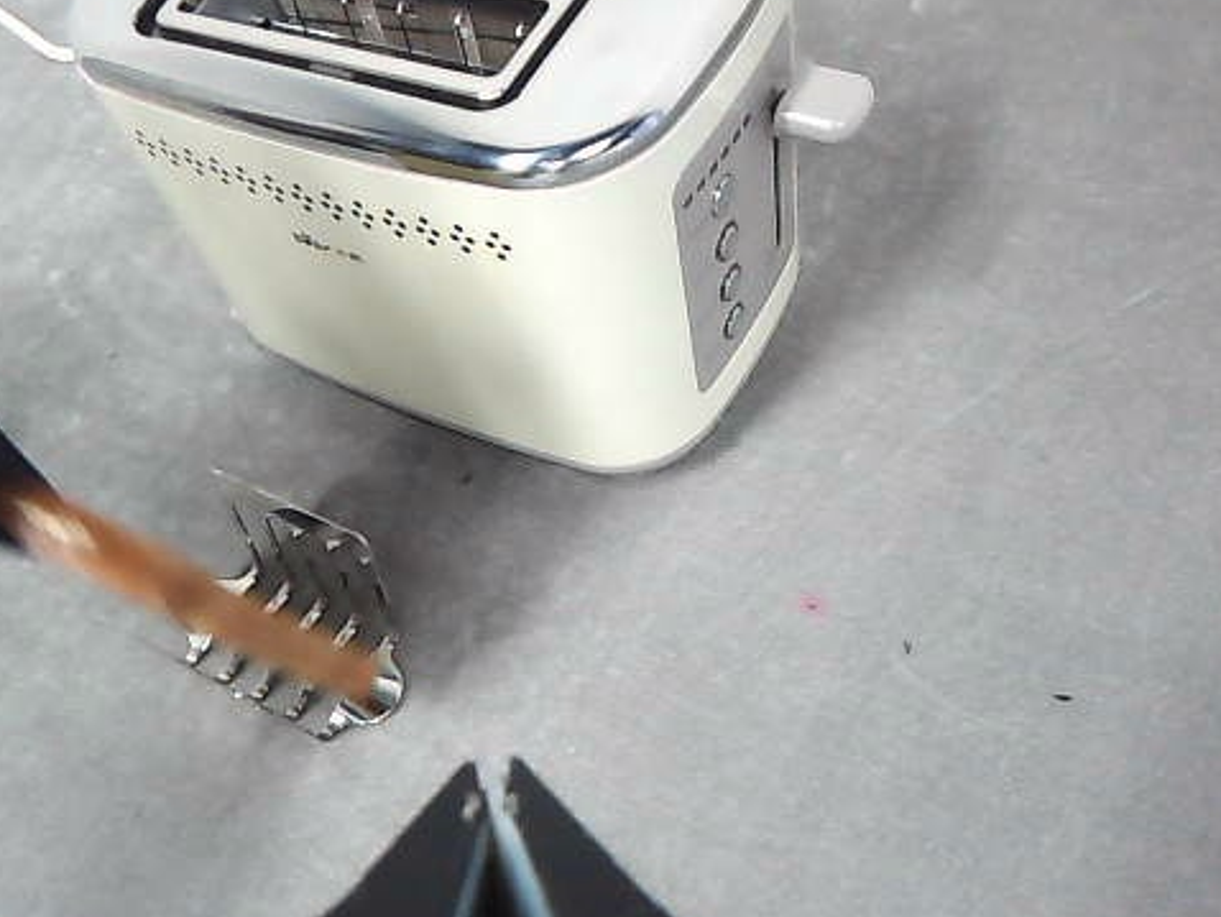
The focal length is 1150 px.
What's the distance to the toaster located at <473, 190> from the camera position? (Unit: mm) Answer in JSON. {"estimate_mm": 346}
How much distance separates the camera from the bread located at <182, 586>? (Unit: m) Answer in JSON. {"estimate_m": 0.350}
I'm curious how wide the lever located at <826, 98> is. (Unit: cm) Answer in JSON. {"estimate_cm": 2.8}
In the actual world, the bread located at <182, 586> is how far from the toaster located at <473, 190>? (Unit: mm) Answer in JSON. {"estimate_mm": 148}
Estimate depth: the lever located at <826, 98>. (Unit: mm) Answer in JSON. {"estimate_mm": 374}
